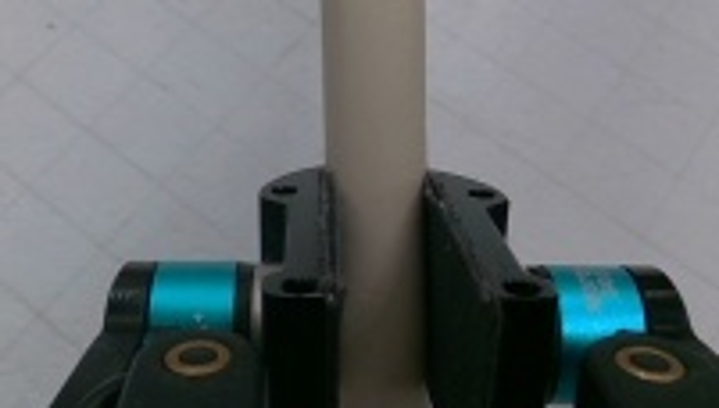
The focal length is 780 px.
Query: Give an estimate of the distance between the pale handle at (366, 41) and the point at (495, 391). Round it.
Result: 4 cm
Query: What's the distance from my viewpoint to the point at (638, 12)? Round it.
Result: 21 cm
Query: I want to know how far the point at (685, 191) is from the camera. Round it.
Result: 19 cm
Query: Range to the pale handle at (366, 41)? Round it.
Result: 9 cm
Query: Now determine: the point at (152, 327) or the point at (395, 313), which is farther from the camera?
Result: the point at (395, 313)
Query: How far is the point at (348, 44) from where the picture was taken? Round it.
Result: 10 cm
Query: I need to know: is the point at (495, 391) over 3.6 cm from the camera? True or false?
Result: true
